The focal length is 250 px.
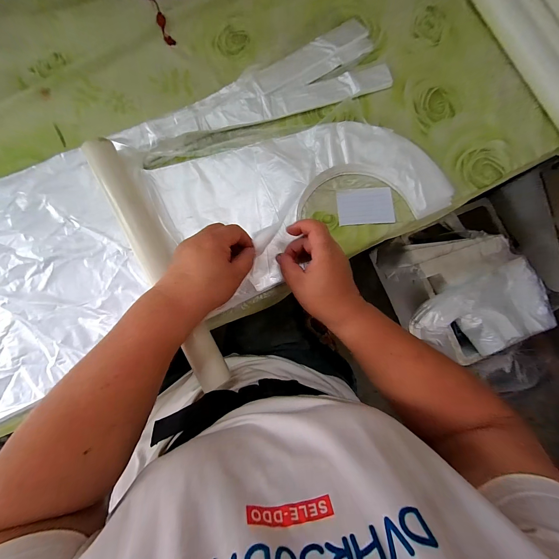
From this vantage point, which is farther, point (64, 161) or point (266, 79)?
point (266, 79)

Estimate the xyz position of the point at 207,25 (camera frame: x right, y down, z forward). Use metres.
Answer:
(-0.120, -0.421, 0.418)

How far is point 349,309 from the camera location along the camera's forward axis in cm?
29.4

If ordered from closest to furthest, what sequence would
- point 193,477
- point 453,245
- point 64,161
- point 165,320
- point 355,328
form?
point 193,477 → point 165,320 → point 355,328 → point 64,161 → point 453,245

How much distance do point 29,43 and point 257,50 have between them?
0.358m

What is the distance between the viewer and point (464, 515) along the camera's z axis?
0.536ft

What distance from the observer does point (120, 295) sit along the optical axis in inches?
13.86

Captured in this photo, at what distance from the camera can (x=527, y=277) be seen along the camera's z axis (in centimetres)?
75.0

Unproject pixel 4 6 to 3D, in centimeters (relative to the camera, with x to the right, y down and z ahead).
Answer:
(-43.9, -43.6, 40.3)

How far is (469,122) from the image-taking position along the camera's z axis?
16.23 inches

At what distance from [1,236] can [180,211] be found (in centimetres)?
24.7

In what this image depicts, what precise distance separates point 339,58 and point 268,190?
26.8 cm

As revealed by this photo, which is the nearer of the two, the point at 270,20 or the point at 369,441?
the point at 369,441

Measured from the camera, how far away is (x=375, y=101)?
0.419 meters

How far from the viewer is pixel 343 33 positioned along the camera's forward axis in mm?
420

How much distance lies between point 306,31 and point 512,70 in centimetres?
35.6

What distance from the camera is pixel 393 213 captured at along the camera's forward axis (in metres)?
0.391

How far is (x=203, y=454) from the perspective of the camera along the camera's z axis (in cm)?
20.4

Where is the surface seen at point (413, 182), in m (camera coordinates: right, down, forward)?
(0.204, -0.148, 0.384)

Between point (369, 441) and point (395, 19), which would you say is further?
point (395, 19)

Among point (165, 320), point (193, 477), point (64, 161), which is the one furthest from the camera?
point (64, 161)

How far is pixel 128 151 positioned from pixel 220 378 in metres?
0.349

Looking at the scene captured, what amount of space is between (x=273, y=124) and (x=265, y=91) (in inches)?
2.07
